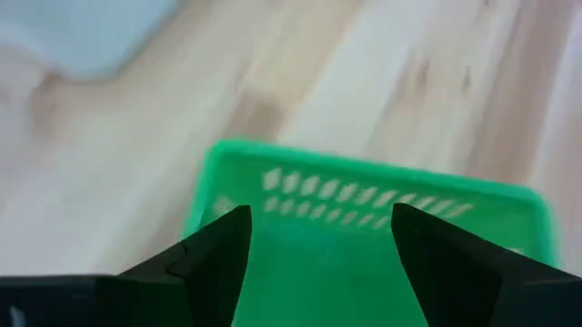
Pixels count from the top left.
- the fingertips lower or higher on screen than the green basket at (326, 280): Higher.
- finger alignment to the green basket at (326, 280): 0.2 inches right, then 1.6 inches down.
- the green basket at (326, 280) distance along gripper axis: 0.5 inches.
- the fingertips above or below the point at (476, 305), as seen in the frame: Above.
